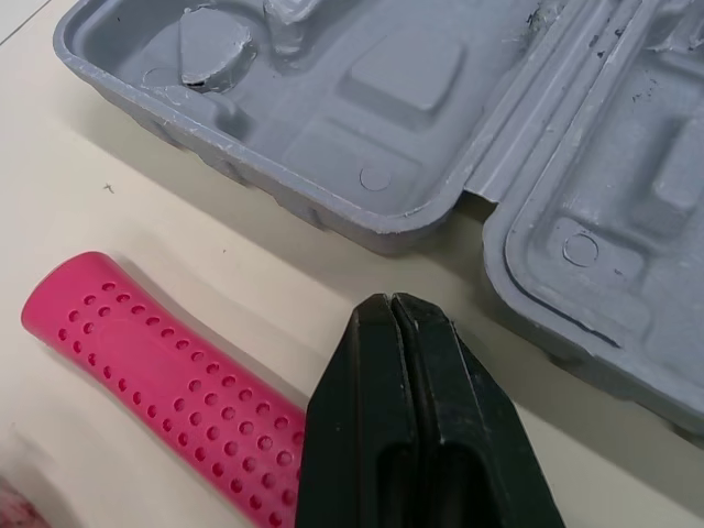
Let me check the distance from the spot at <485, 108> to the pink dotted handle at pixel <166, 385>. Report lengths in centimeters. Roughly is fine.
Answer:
About 10cm.
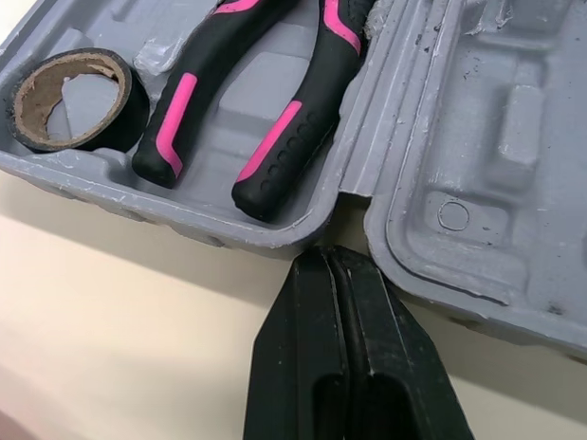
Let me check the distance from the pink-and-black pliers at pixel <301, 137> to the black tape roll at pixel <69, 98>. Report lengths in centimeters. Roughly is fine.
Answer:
About 9cm.
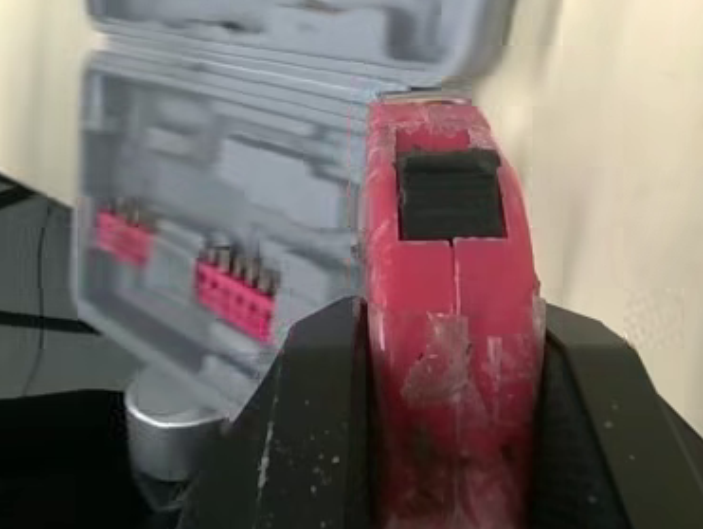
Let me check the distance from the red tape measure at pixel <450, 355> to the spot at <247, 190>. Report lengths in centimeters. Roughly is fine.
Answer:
About 19cm.
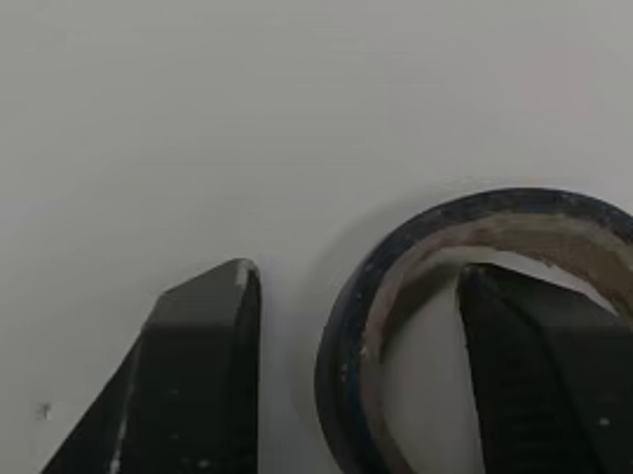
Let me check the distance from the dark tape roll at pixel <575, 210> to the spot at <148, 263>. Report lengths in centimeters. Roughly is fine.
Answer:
About 5cm.
